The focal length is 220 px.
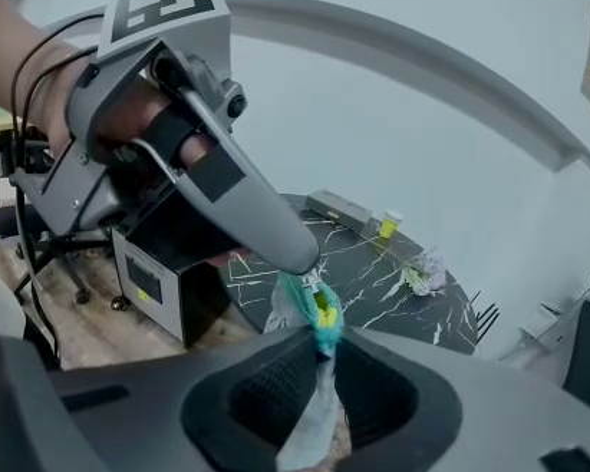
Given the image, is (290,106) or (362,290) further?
(290,106)

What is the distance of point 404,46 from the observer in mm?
627

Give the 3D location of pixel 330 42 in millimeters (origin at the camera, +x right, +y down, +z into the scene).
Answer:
(123, -818, 712)

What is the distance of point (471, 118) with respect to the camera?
2.145ft

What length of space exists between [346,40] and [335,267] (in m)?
0.916

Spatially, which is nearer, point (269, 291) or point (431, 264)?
point (269, 291)

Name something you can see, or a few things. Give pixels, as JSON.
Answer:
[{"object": "pouch", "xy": [309, 416]}]

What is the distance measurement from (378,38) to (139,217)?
104.7 cm

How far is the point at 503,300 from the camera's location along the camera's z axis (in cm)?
86.4

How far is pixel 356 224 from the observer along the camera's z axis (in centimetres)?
73.2

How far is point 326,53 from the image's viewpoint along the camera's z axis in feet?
2.423

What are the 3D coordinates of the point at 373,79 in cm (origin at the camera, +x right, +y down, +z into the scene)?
(30.7, -64.9, 72.7)

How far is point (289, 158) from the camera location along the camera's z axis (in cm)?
97.2

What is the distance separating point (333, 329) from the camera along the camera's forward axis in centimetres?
9.9

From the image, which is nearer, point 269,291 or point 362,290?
point 269,291

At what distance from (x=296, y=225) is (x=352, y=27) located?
3.438 ft

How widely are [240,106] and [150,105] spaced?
7.1 centimetres

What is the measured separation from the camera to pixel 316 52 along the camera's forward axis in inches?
29.42
